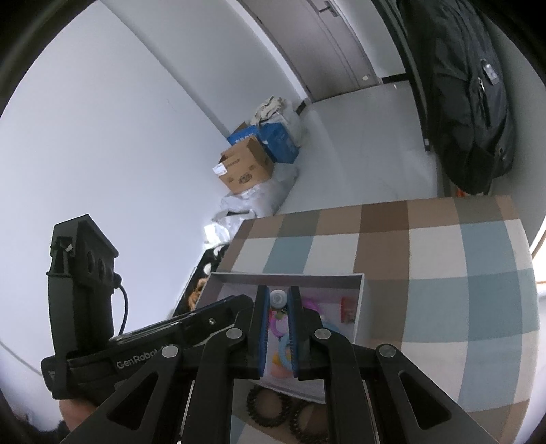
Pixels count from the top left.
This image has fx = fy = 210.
In terms of depth, which comes first from the camera: the surface at [118, 234] or the surface at [369, 279]? Reply in plain English.
I'd say the surface at [369, 279].
how far behind the surface at [423, 340], depth-wise, is the surface at [157, 146] in centimeters? Reply in plain English.
Around 74.4 cm, I think.
Tell me how far into the scene the surface at [177, 155] sits, measured from the camera. Measure in centimeters. Reply in plain English.
Maybe 97.6 cm.
